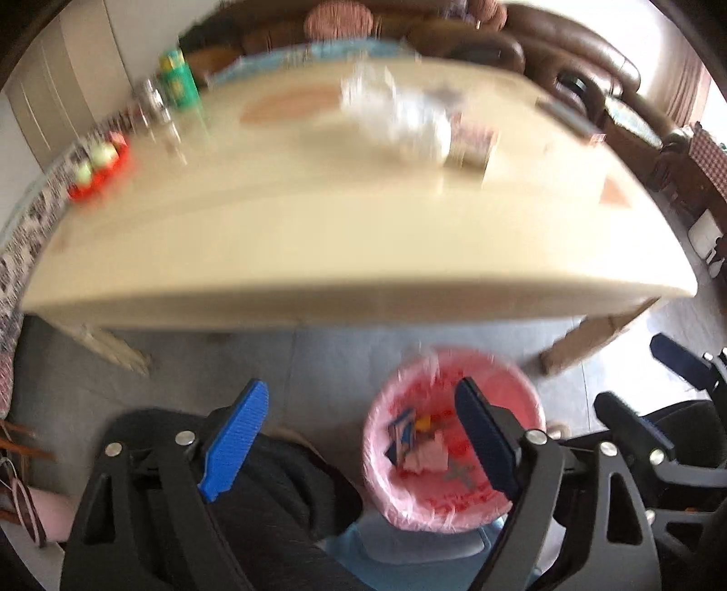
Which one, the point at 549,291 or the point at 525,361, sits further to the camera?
the point at 525,361

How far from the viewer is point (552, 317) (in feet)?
0.797

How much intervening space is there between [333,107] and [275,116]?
0.099 meters

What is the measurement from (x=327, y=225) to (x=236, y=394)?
1.848 feet

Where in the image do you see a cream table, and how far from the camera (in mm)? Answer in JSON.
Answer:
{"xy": [317, 245], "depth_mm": 222}

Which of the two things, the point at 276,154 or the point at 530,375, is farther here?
the point at 530,375

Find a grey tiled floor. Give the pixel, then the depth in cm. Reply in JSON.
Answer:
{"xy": [317, 358], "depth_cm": 66.0}

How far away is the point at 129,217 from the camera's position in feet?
0.919

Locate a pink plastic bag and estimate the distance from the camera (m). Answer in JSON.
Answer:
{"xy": [522, 400], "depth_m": 0.342}

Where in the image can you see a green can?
[180,77]

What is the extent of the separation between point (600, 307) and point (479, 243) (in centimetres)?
17.7

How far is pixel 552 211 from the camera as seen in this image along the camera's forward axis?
0.235 meters

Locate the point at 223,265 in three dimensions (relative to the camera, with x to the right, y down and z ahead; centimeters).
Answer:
(-11.8, -3.5, 22.0)

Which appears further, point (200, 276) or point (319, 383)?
point (319, 383)

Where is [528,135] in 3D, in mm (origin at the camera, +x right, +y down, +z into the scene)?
(266, -270, 319)

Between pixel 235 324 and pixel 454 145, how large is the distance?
0.294 m

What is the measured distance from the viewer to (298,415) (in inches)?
23.50

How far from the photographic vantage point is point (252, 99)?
441 mm

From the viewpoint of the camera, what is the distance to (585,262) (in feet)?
0.665

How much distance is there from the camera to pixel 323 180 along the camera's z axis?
265 mm

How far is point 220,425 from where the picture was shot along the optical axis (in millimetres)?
77
